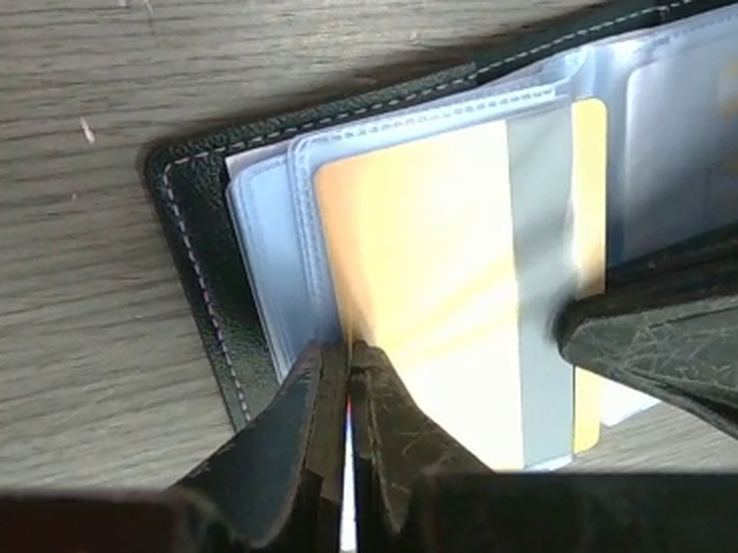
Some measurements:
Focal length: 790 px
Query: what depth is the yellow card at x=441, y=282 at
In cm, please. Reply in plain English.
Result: I'd say 15 centimetres.
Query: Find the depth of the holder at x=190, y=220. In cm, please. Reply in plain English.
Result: Roughly 13 centimetres from the viewpoint.
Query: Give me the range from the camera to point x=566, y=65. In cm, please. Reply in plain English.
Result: The depth is 14 centimetres.
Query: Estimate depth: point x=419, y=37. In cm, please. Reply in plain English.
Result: It's about 14 centimetres away.
